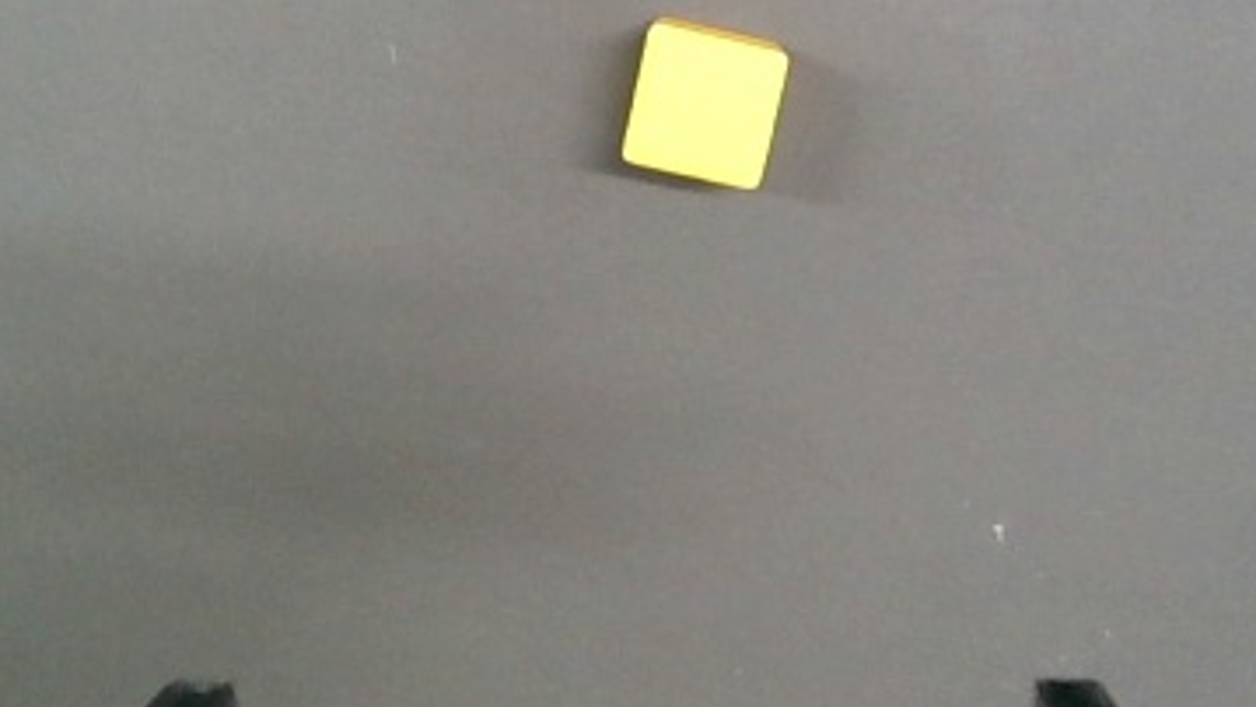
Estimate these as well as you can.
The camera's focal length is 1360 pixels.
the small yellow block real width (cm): 5.0
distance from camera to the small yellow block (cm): 47.2
